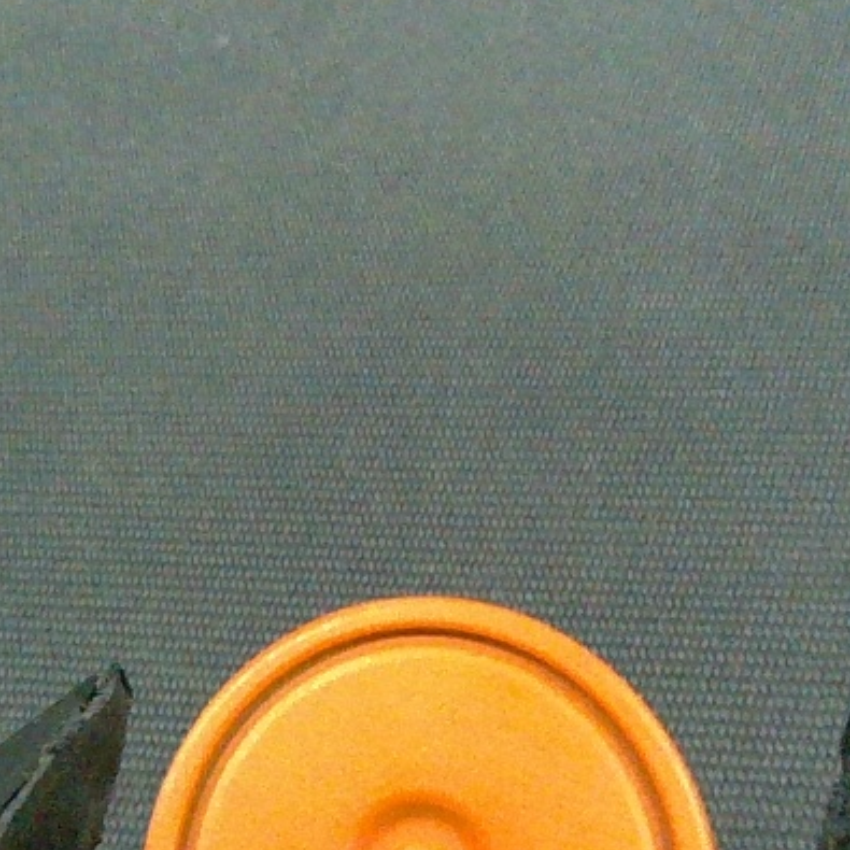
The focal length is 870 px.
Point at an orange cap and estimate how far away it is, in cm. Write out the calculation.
Location: (427, 803)
Edge pixels: (158, 800), (700, 800)
Apparent size = 700 - 158 = 542 px
Actual size: about 4.8 cm
Depth = focal length * actual size / apparent size = 870 * 4.8 / 542 = 7.7 cm
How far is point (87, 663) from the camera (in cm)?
16.1
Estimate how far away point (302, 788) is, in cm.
7.6
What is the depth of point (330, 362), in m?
0.187
